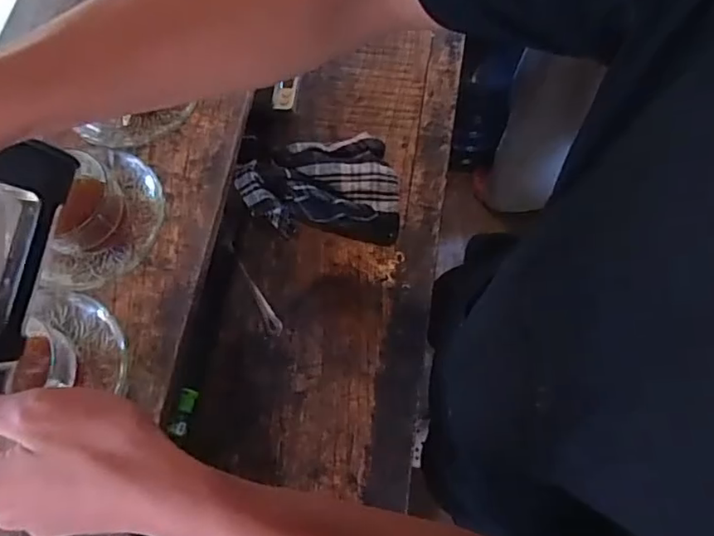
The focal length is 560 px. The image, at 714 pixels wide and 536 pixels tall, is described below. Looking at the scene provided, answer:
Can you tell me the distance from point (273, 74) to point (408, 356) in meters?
0.362

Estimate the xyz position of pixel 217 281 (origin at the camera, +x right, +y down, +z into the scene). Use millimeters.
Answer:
(-163, 16, 652)

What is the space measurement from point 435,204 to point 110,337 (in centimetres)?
38.2

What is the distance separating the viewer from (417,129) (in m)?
0.698

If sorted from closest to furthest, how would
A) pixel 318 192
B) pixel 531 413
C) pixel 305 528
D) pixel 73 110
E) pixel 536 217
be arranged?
pixel 73 110
pixel 305 528
pixel 531 413
pixel 318 192
pixel 536 217

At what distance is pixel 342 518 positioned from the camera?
313 millimetres

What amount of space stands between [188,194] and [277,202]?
4.96 inches

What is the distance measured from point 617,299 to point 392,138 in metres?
0.453

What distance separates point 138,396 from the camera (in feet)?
1.500

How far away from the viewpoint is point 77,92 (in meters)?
0.260

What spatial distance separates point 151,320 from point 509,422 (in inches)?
12.22

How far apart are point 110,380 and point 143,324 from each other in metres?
0.053

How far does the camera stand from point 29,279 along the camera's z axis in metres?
0.344

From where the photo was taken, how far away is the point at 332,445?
574 millimetres

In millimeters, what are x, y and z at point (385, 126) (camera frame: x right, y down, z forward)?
(36, -181, 711)

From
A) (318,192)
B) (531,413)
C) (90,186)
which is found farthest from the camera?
(318,192)

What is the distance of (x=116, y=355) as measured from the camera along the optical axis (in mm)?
473

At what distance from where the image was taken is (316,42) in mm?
318

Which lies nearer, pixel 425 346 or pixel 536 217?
pixel 425 346

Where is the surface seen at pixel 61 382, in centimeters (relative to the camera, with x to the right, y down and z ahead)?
(-21.9, 8.5, 41.3)

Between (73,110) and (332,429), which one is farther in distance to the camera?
(332,429)

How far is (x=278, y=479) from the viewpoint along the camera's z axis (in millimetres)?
567

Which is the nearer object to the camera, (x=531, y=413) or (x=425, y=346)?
(x=531, y=413)
